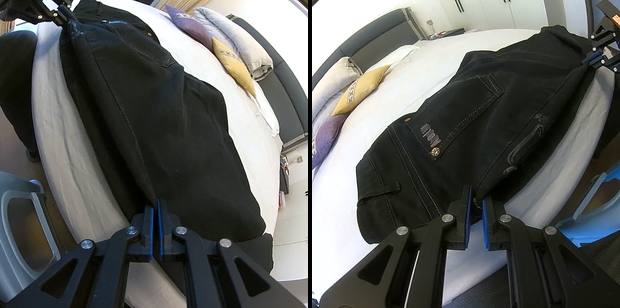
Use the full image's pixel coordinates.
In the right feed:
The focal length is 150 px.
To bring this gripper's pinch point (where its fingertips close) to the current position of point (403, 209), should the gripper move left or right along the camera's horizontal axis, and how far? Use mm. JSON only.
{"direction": "left", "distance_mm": 77}

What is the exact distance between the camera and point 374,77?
0.71m

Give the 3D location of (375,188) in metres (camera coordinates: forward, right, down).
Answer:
(0.159, -0.119, 0.045)

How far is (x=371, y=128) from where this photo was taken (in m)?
0.40

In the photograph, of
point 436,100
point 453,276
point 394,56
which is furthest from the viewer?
point 394,56

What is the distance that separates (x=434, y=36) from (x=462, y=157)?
88.46 inches

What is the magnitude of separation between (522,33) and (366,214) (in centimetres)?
88.5

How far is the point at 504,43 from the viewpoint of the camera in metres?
0.47

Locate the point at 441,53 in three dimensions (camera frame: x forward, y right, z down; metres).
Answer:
(0.648, -0.145, -0.549)

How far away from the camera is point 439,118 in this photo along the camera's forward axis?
17.9 centimetres

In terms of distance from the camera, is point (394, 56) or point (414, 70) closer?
point (414, 70)

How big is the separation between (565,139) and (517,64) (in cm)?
13.7

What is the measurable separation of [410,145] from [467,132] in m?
0.08

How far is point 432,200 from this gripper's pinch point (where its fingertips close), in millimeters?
44

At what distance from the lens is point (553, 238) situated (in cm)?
5.3

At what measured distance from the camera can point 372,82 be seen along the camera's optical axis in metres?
0.68

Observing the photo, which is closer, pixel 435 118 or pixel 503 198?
pixel 503 198

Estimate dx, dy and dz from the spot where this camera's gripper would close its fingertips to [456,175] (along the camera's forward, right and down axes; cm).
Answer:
(1.4, -1.8, -1.2)

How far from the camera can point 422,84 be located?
436 millimetres

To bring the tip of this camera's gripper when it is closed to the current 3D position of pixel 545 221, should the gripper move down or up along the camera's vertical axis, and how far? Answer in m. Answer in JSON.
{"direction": "down", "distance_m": 0.031}

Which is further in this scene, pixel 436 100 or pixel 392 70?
pixel 392 70

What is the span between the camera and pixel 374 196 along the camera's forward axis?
150mm

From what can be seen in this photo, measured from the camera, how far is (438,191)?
14.0cm

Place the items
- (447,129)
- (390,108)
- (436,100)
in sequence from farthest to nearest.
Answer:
(390,108) > (436,100) > (447,129)

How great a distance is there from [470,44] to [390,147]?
26.91 inches

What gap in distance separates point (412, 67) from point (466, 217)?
83.1cm

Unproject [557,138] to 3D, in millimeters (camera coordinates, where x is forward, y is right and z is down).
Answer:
(134, 98, -17)
